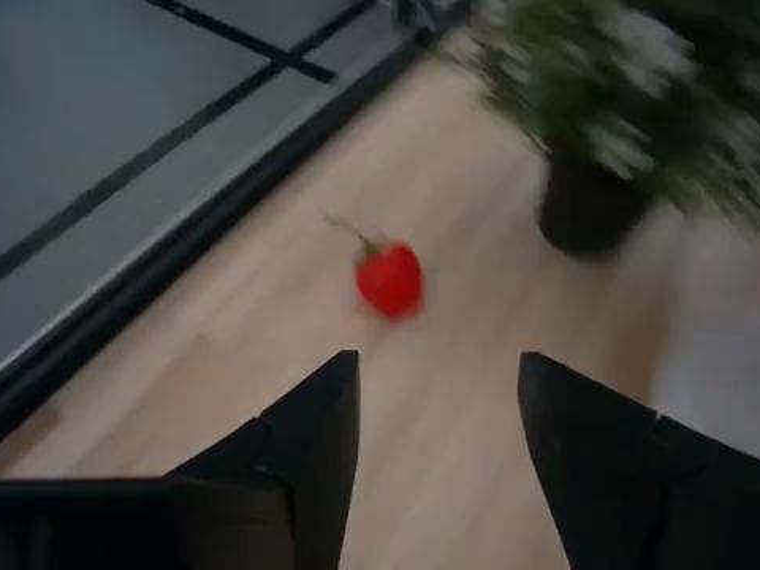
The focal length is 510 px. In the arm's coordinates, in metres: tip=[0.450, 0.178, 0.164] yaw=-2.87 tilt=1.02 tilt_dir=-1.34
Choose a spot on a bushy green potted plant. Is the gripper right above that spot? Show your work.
Bushy green potted plant: at (627, 110)
Where the gripper would land: (396, 549)
Offset right in the picture ~ 0.090 m
Offset up in the picture ~ 0.140 m
Picture right, in the arm's axes = (cos(yaw), sin(yaw)) = (cos(-2.87), sin(-2.87)) = (-0.963, -0.268)
Picture up, in the arm's axes = (-sin(yaw), cos(yaw)) = (0.268, -0.963)
Move = offset right * picture right + offset up * picture up = 0.090 * (-0.963, -0.268) + 0.140 * (0.268, -0.963) = (-0.049, -0.159) m
Goal = tip + move = (0.450, 0.178) + (-0.049, -0.159) = (0.401, 0.019) m
Distance to move = sqrt((-0.049)**2 + (-0.159)**2) = 0.166 m
Lined up (within 0.02 m)? 0.166 >= 0.02, so no
